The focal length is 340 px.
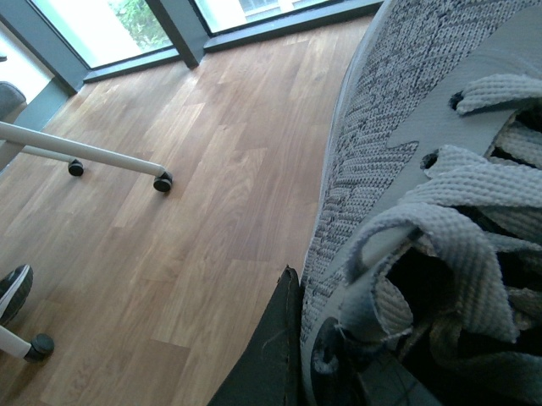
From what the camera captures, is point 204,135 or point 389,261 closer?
point 389,261

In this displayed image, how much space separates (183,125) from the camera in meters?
1.188

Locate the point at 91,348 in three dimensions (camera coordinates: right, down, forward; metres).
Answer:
(-0.409, 0.320, 0.760)

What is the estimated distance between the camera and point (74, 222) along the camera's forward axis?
110.0 centimetres

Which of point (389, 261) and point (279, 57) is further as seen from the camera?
point (279, 57)

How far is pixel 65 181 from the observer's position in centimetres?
132.9

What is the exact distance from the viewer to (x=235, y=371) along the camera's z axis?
6.1 cm

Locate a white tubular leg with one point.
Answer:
(85, 151)

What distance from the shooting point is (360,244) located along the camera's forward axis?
0.064m

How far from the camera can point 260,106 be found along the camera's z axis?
1.068 m

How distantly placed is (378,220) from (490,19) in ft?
0.195

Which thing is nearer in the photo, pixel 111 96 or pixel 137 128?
pixel 137 128

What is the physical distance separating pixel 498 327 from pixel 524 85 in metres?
0.049

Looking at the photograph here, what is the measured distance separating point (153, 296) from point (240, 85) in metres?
0.792

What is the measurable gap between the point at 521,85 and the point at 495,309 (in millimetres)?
45

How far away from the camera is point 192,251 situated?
0.798 m

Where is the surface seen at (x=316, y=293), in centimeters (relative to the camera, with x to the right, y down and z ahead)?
(1.0, 1.9, 7.6)

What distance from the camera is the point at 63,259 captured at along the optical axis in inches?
39.19
